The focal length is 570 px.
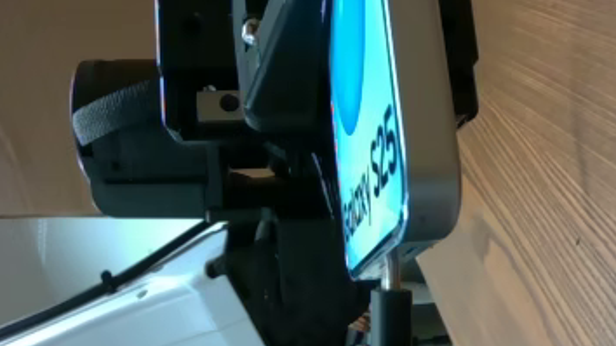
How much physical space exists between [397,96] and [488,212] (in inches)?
17.81

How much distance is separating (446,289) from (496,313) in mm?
147

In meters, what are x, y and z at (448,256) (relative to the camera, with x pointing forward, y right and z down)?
(0.611, 0.157, 0.093)

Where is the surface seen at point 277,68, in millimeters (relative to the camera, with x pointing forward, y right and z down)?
(147, -7, -26)

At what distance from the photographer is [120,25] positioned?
0.72 metres

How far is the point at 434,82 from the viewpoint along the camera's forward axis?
7.0 centimetres

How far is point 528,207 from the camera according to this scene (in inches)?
16.19

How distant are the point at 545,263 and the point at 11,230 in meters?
2.86

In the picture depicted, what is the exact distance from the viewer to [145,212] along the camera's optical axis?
27.2cm

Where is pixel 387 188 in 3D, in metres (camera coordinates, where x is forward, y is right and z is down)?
(0.077, 0.011, 0.002)

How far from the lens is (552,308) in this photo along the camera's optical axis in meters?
0.37

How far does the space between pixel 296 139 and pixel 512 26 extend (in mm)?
302

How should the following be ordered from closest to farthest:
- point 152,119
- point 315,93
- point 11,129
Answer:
point 315,93 < point 152,119 < point 11,129

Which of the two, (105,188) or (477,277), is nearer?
(105,188)

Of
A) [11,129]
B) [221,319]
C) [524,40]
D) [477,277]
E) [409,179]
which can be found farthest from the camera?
[11,129]

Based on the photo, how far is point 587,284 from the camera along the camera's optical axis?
0.33 m

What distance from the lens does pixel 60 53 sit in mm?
735

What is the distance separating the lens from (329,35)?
0.438 ft

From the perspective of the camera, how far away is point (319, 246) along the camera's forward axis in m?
0.26

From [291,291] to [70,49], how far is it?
1.900 ft

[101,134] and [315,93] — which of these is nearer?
[315,93]

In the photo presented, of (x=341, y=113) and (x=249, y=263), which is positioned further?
(x=249, y=263)

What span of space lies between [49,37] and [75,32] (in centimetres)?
3.2
